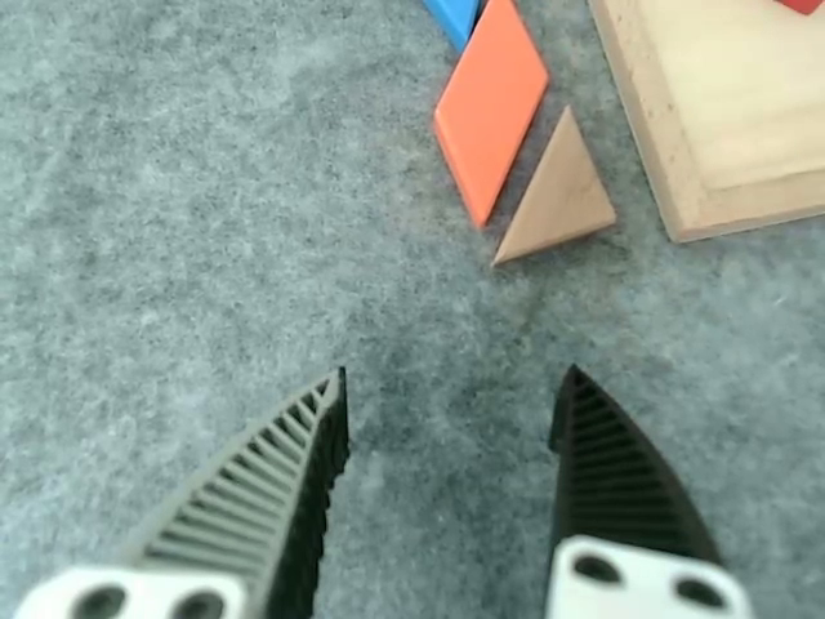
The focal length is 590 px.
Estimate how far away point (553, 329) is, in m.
0.140
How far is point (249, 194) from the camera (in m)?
0.148
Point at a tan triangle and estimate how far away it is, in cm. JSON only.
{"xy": [557, 199], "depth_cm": 14.2}
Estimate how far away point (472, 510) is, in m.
0.131
